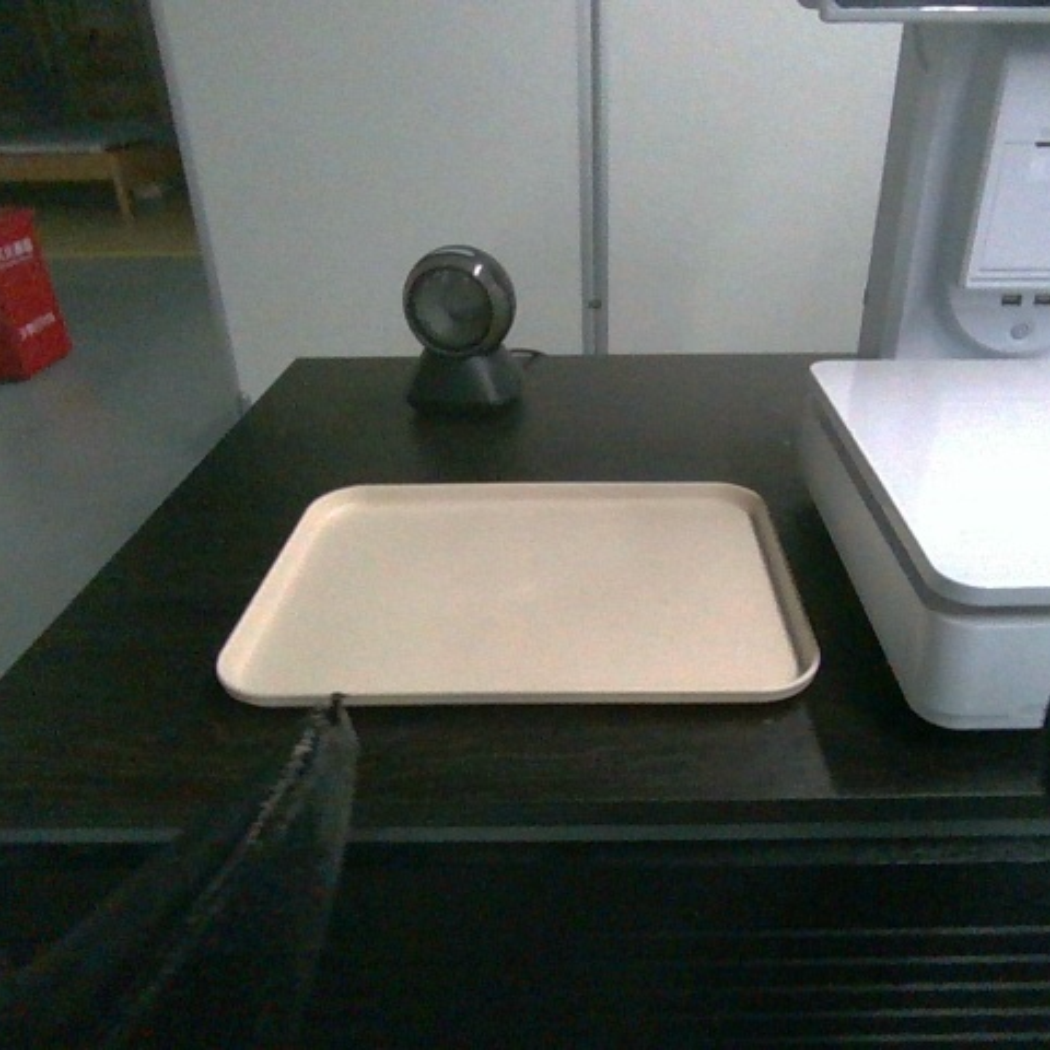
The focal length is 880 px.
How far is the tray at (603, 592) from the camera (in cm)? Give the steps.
Actual size ~ 30.4 cm
Opposite edges: (254, 596), (794, 591)
Size in the image = sqrt((794 - 254)**2 + (596 - 591)**2) = 540 px
Depth = focal length * actual size / size in the image = 880 * 30.4 / 540 = 49.5 cm
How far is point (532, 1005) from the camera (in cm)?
42.3
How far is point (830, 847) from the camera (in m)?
0.39
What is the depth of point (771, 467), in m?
0.65
